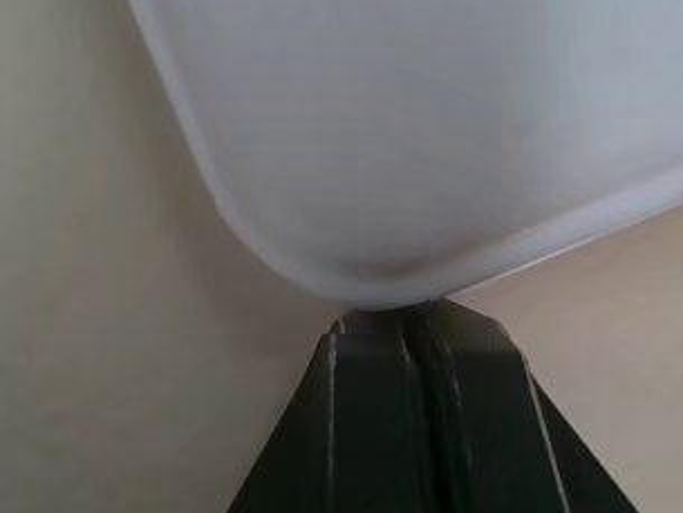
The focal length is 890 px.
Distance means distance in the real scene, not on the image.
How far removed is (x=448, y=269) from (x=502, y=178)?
1.3cm

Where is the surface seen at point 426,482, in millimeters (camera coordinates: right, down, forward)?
(6, 16, 63)

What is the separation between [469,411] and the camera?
6.6cm

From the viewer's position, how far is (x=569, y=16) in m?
0.103

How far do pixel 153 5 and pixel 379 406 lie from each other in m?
0.067

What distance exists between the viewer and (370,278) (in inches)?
3.53

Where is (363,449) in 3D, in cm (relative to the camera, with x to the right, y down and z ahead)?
(0.2, 1.4, 6.5)

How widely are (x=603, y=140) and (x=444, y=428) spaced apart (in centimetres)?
4.6

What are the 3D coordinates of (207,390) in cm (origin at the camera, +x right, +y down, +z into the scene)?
(-1.5, 1.5, 9.9)

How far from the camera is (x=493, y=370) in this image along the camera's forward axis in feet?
0.231

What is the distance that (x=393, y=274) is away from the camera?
90mm

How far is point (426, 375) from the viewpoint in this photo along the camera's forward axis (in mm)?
72

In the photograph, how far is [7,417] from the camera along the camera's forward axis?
0.335ft

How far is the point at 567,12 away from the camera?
0.340ft

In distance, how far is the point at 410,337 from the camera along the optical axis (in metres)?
0.079
